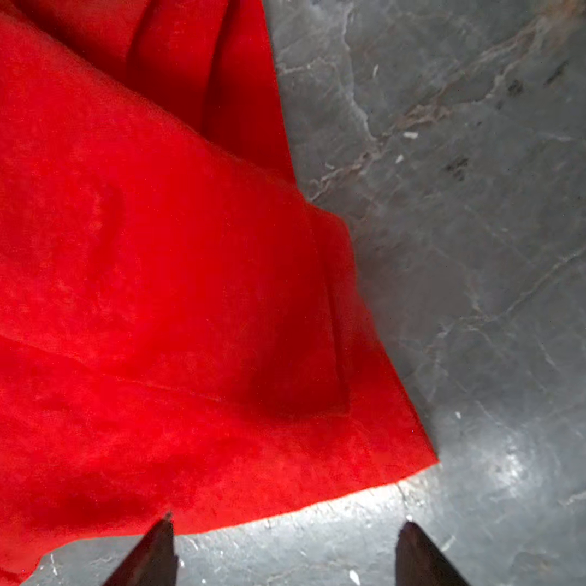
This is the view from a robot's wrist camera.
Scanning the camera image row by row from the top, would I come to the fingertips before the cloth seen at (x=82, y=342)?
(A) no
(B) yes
A
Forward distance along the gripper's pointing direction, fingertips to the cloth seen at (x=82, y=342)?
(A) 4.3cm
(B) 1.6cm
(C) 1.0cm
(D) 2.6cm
A
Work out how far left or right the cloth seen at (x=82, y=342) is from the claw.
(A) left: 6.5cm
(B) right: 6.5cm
A
